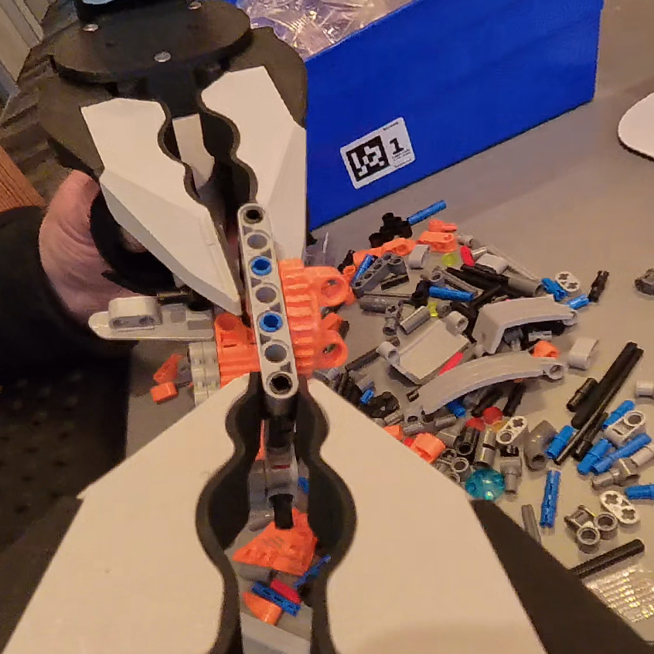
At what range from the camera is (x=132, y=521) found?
8.4 centimetres

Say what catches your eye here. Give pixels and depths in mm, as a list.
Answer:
- grey holed beam (264, 299): 148 mm

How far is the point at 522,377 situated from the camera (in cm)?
27.1

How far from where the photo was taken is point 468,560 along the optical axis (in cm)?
8.1

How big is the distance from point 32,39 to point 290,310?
18.320 ft

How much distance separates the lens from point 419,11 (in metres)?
0.356

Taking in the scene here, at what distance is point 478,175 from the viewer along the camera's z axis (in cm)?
41.1

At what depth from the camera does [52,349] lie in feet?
1.243

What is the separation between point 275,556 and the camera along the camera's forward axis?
0.848ft

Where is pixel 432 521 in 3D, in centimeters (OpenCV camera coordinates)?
(1.5, 2.9, 8.8)

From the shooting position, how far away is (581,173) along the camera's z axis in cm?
37.7

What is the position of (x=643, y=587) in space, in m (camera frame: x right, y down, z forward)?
(0.107, 0.091, 0.208)
